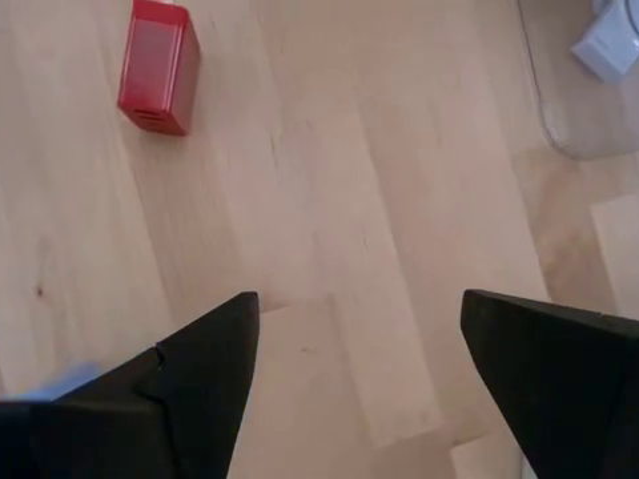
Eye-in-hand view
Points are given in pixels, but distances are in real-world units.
How far would I have to move to get from point x=88, y=53 to point x=195, y=334 in a straight line? -> 24.2 cm
What's the z-distance of point x=88, y=53 from the camera? -> 25.4 cm
How far back from the lens is point x=195, y=334? -> 8.0 cm
What's the distance from my viewpoint to point x=634, y=55? -> 28.2 cm
What's the camera depth reading for point x=447, y=214? -> 27.9 cm
Between point x=218, y=206 and point x=80, y=159, what's the distance? -> 8.3 cm
Give the depth of point x=80, y=159 relative to the camera. -> 25.0 cm
